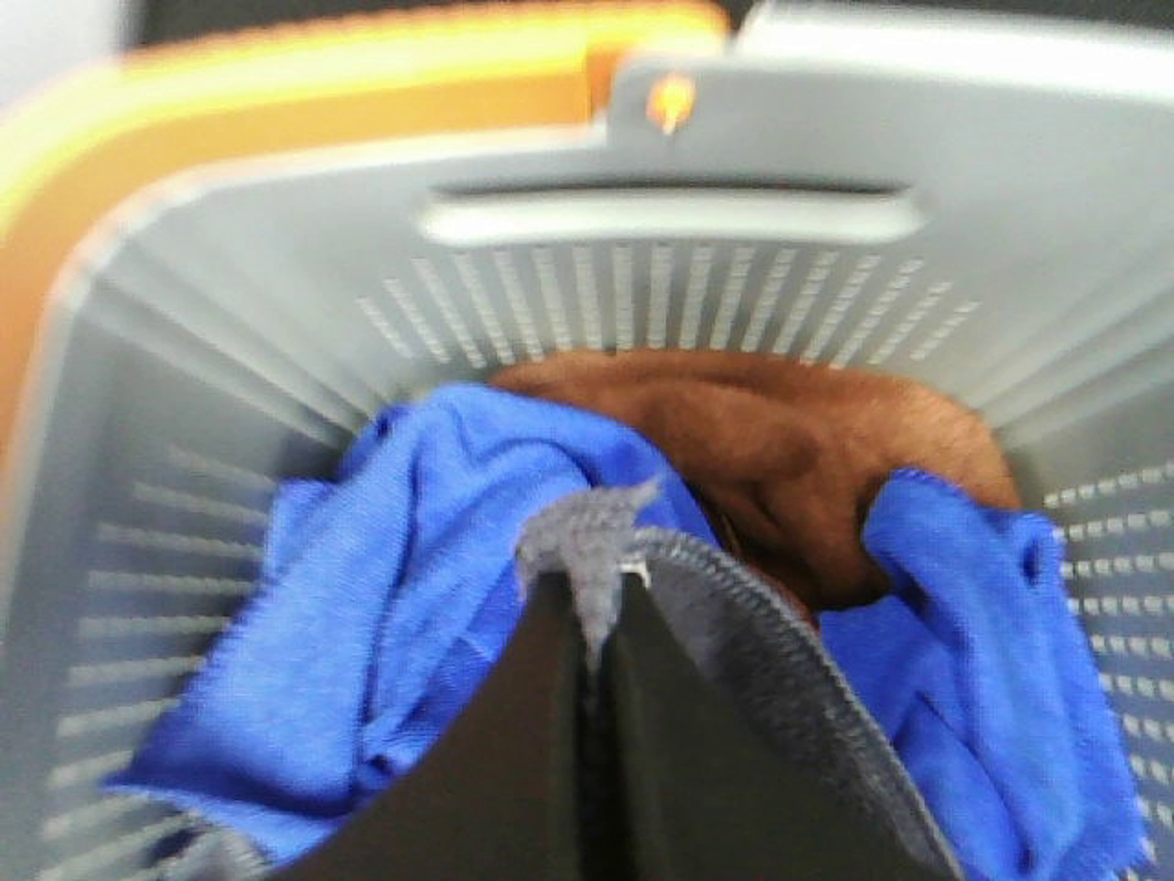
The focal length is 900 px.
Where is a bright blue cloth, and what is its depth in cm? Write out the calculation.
Pixel: (380, 615)
Endpoints: (136, 791), (614, 422)
Size in pixels = √((614 - 136)² + (791 - 422)²) = 604 px
Actual size ≈ 15.0 cm
Distance from the camera = focal length · actual size / size in pixels = 900 · 15.0 / 604 = 22.4 cm
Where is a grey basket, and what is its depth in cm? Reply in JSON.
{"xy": [930, 200], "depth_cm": 19.7}
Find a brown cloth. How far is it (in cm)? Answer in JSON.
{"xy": [784, 445], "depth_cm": 29.3}
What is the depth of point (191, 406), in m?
0.23
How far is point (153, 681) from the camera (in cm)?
22.3
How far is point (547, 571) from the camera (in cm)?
11.5
